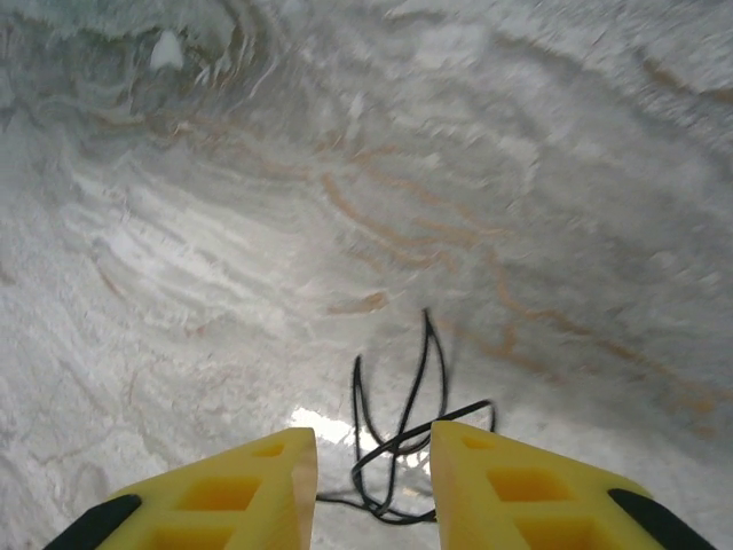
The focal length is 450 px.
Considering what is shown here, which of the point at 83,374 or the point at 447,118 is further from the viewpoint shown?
the point at 83,374

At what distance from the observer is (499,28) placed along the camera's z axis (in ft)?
0.455

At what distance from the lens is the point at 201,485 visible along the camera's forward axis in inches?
2.75

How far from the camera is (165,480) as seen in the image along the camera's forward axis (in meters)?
0.068

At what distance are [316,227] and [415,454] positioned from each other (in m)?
0.087

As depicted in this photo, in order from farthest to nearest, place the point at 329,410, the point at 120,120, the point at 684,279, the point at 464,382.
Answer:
the point at 120,120 → the point at 329,410 → the point at 464,382 → the point at 684,279

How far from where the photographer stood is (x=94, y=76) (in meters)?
0.223

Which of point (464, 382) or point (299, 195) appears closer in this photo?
point (464, 382)

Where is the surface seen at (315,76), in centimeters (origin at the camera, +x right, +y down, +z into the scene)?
(-2.0, -7.5, 16.8)

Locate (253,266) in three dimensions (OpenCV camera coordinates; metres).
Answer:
(-0.046, -0.004, 0.180)

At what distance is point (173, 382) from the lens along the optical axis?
199 mm

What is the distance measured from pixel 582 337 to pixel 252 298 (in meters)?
0.121

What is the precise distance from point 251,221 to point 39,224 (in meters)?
0.148

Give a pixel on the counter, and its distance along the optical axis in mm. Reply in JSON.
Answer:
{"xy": [229, 229], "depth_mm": 185}

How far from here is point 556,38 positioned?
132mm

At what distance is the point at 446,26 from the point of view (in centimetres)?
14.6

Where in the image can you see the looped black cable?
(401, 453)

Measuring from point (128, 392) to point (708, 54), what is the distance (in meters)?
0.252

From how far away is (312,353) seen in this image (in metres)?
0.168
